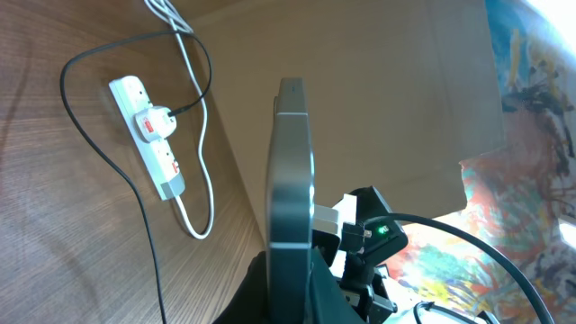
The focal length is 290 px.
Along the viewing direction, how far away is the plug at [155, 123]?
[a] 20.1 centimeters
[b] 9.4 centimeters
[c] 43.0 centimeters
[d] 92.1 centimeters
c
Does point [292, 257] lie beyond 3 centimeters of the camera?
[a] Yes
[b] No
a
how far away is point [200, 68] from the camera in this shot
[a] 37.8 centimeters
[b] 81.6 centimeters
b
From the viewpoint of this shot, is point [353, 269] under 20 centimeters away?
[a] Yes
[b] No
b
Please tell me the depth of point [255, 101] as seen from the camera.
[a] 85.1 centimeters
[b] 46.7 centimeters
a
